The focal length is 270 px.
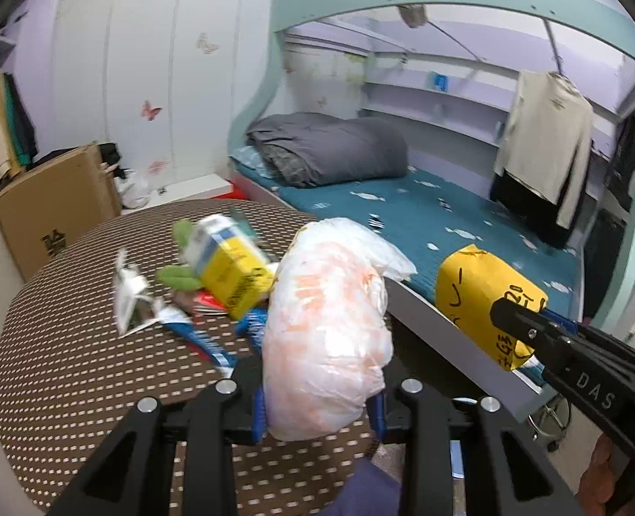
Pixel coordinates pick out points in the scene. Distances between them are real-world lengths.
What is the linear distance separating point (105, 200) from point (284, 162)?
2.736 ft

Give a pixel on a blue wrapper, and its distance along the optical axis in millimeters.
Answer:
(202, 342), 211 millimeters

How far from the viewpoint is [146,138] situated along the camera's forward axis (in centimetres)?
119.4

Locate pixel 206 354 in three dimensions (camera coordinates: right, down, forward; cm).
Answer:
(-9.9, 8.6, 21.4)

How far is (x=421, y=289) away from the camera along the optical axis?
736 mm

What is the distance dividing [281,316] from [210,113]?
1690 mm

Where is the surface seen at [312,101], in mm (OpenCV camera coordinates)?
(-38, -1153, 1728)

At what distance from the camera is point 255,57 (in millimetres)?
1306

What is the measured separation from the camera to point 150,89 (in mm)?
1047

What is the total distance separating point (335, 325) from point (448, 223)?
1.20m

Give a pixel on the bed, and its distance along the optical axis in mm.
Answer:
[422,213], 1174 mm

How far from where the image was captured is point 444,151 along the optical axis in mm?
1618

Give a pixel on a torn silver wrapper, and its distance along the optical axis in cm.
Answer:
(130, 290), 21.6 cm

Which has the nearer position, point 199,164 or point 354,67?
point 199,164

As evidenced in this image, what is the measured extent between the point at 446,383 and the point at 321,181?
108.1 centimetres

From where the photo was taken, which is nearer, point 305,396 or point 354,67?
point 305,396

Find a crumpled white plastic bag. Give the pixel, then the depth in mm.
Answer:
(327,325), 76 mm

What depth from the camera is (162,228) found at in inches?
15.61

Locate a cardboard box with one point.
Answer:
(55, 213)

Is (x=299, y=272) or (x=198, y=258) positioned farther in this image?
(x=198, y=258)

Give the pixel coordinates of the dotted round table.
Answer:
[75, 369]

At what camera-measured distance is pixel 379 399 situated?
6.9 centimetres

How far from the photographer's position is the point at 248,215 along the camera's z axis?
0.44 m
